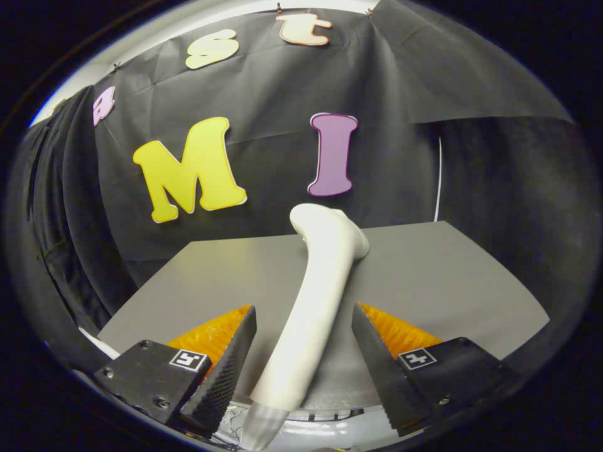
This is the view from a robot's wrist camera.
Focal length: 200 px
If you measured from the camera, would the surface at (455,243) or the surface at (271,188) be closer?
The surface at (455,243)
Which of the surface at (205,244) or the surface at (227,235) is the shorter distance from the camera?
The surface at (205,244)
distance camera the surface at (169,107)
Approx. 43.4cm
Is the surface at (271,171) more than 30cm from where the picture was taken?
Yes
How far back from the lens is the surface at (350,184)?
Approx. 58.6cm
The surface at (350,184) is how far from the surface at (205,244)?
Approx. 44.4cm
